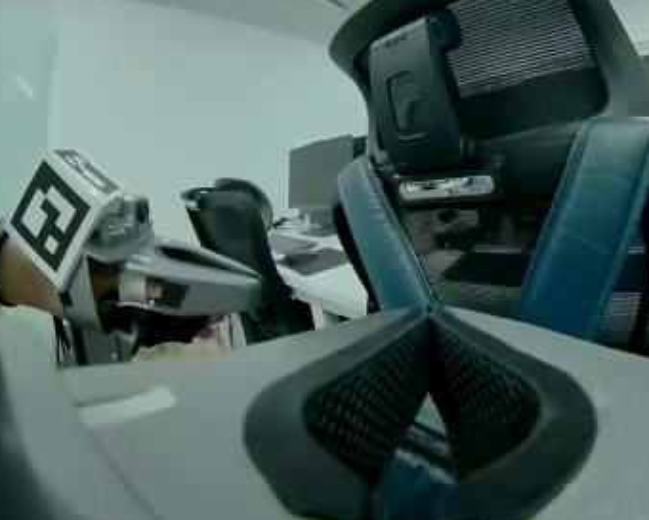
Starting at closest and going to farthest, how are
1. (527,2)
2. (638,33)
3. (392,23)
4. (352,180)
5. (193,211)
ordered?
(527,2)
(392,23)
(352,180)
(193,211)
(638,33)

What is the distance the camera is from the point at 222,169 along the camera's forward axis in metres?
2.25

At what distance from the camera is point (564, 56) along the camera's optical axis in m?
0.13

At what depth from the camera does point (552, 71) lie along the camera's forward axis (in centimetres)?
14.2

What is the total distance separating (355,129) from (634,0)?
12.629ft

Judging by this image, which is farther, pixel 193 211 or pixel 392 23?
pixel 193 211

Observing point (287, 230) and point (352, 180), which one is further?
point (287, 230)

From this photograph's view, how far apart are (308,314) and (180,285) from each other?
730 millimetres

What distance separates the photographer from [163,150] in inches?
77.88

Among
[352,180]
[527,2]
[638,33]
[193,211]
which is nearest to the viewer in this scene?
[527,2]

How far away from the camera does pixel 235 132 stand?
7.362 feet

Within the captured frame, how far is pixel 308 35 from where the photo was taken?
2419mm

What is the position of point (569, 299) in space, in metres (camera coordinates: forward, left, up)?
(0.152, -0.156, -0.038)

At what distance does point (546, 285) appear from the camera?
0.533 ft

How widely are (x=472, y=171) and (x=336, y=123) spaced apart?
2.91m

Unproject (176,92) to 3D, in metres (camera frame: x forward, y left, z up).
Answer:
(1.918, 1.161, 1.101)

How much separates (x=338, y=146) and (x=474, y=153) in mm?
1063

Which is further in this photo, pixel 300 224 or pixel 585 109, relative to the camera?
pixel 300 224

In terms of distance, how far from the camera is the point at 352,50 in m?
0.24

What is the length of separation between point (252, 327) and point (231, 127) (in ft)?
5.88

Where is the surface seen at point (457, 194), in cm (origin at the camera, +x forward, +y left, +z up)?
(20.3, -10.0, 4.8)

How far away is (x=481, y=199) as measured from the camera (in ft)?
0.62
